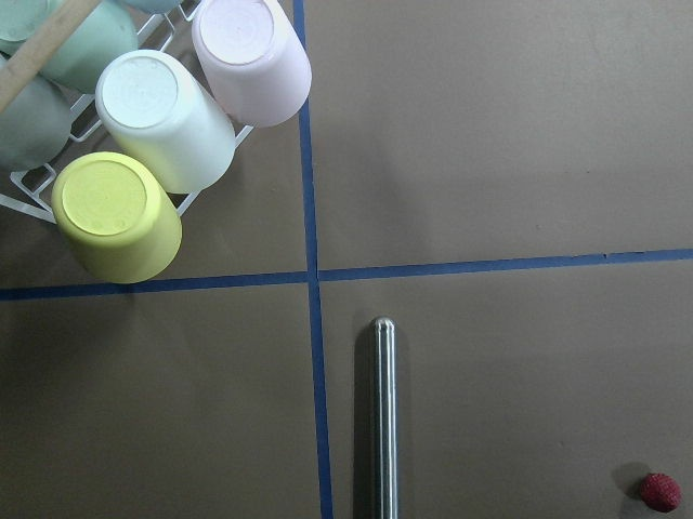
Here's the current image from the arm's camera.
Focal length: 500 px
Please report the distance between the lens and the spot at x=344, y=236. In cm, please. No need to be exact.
45

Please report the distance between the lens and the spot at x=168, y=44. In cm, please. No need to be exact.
45

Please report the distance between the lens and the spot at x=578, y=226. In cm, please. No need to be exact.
46

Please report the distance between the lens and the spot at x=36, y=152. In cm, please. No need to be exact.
35

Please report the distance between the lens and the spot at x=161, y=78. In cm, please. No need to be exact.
29

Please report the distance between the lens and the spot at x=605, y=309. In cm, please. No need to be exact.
45

